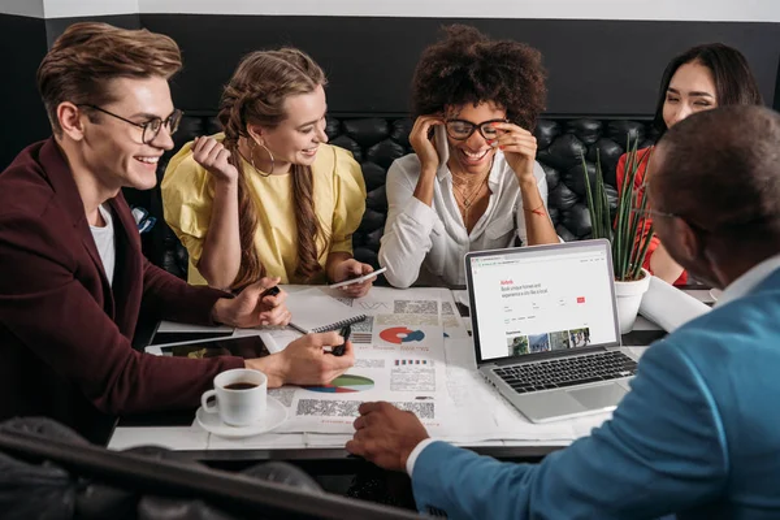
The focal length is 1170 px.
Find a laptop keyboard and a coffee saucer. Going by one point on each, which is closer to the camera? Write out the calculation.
Laptop keyboard: at (567, 371), depth ≈ 213.0 cm
Coffee saucer: at (248, 430), depth ≈ 188.8 cm
Depths: 188.8 < 213.0
Closer to the camera: coffee saucer
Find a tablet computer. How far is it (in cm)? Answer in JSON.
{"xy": [215, 349], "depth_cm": 220.4}
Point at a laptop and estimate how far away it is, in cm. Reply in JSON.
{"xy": [549, 328], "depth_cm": 219.2}
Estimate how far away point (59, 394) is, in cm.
208.0
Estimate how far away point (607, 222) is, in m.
2.359
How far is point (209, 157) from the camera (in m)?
2.541
